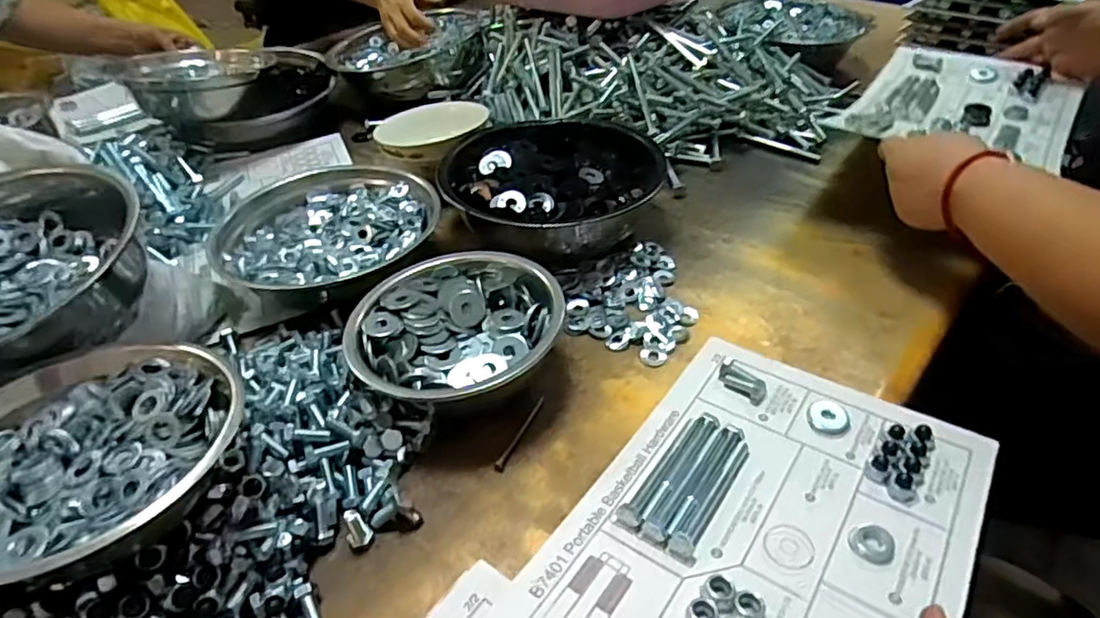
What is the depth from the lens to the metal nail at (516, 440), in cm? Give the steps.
Opposite edges: (542, 397), (496, 471)
Real size across the line of sight ≈ 7.0 cm
Size in pixels = √((542 - 496)² + (471 - 397)²) = 87 px
Focal length ≈ 630 px
Depth = focal length · real size / size in pixels = 630 · 7.0 / 87 = 50.7 cm
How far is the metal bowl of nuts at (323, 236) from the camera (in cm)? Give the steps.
Opposite edges: (214, 270), (439, 196)
Real size across the line of sight ≈ 24.4 cm
Size in pixels = √((439 - 214)² + (270 - 196)²) = 237 px
Depth = focal length · real size / size in pixels = 630 · 24.4 / 237 = 64.9 cm
